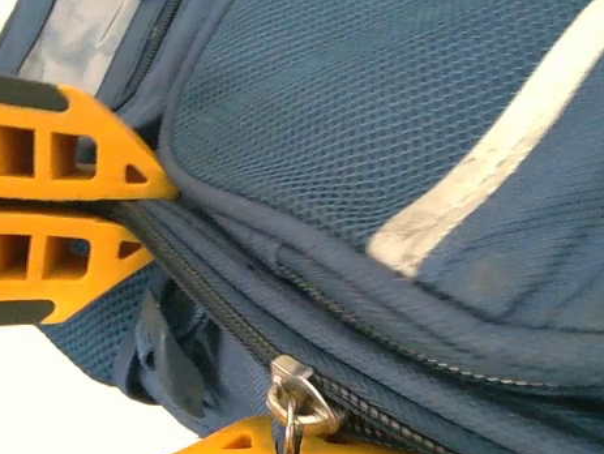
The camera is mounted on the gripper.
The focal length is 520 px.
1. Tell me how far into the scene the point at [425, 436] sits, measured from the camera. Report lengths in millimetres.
about 68 mm
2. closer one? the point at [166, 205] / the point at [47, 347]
the point at [166, 205]
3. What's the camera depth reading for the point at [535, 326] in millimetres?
about 68 mm
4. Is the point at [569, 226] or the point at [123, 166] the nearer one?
the point at [569, 226]
